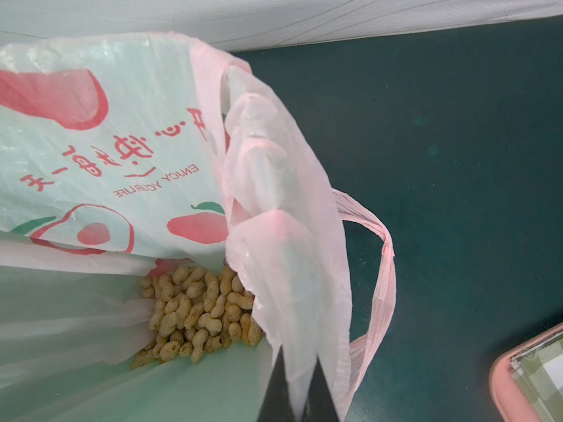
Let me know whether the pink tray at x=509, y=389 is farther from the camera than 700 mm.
no
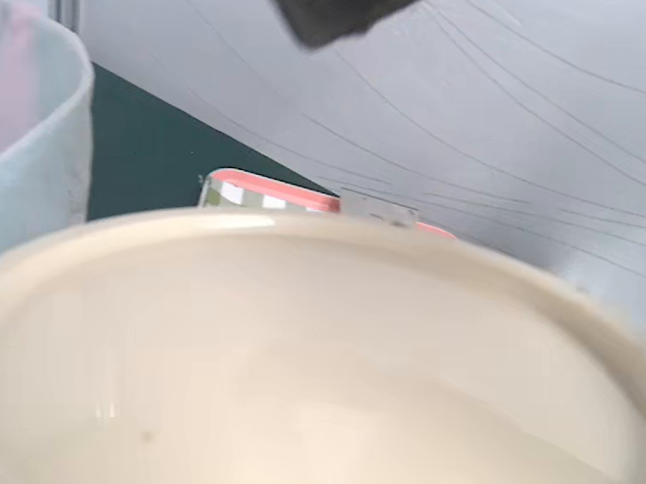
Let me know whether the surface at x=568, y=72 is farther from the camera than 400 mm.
yes
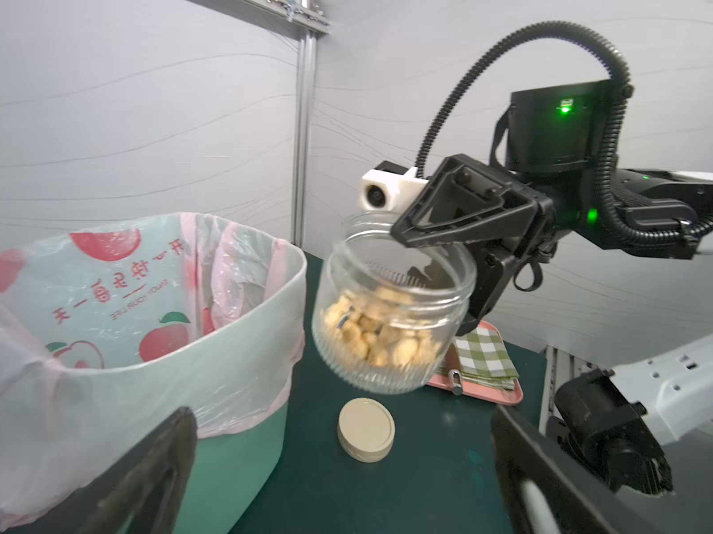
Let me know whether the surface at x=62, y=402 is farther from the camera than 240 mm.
no
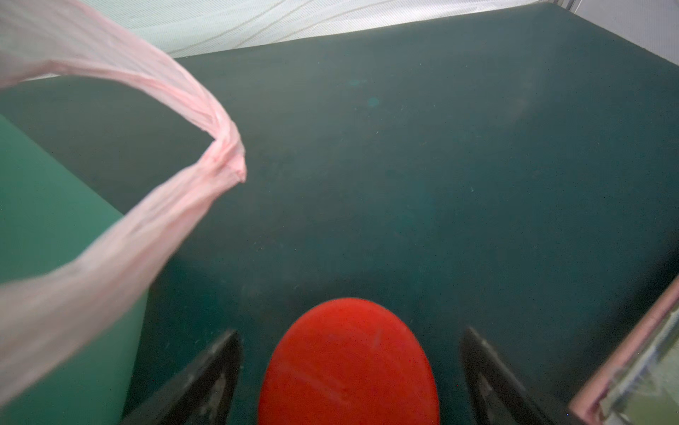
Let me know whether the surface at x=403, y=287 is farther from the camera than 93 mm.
yes
